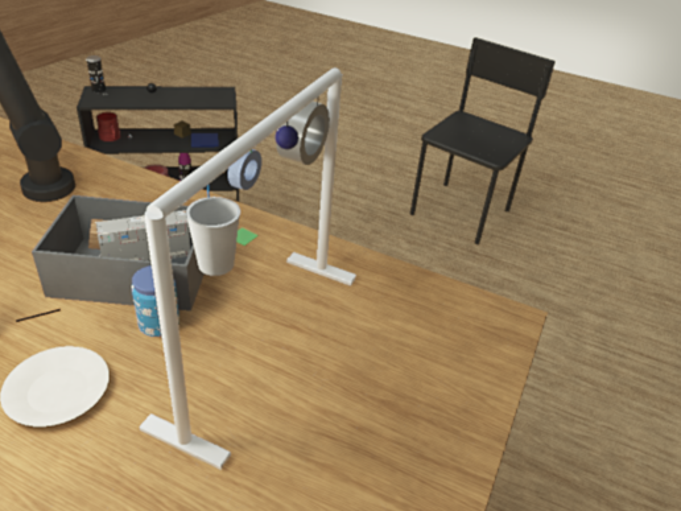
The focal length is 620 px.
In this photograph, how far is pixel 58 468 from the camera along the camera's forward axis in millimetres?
991

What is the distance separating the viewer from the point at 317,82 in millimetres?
1054

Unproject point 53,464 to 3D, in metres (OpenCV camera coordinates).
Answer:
(-0.454, 0.330, 0.996)

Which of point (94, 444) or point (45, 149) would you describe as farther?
point (45, 149)

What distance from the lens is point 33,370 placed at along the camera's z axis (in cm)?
112.1

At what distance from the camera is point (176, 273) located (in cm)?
121.8

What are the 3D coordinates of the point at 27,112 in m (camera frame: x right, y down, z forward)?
(-0.709, -0.323, 1.404)

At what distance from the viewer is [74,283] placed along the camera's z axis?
124.9 centimetres

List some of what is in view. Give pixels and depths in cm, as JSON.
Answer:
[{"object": "box", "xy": [135, 237], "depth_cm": 125.6}, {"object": "cup", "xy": [214, 239], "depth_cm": 81.5}]

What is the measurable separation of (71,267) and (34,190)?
0.40 meters

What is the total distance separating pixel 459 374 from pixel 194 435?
1.652 ft

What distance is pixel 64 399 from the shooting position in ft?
3.56

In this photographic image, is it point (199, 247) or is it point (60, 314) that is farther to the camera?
point (60, 314)

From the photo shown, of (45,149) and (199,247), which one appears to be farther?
(45,149)

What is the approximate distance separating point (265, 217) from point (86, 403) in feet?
2.11

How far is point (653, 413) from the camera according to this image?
2.36 m

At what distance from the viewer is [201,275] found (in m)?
1.34

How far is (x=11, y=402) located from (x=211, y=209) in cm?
53.1
